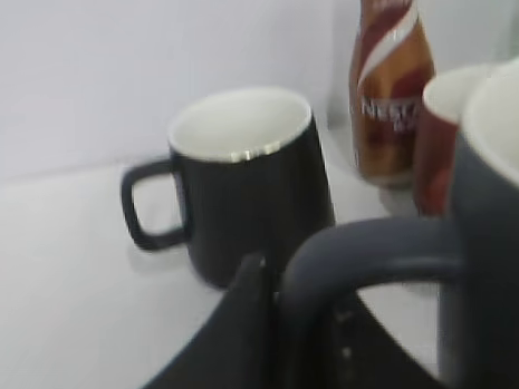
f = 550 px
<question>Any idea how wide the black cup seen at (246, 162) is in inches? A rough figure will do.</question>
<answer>The black cup seen at (246, 162): about 4 inches.</answer>
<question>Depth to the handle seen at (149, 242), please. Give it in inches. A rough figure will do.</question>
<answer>Close to 12 inches.</answer>
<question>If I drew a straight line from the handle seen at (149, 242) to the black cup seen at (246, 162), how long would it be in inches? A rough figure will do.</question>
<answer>My estimate is 3 inches.</answer>
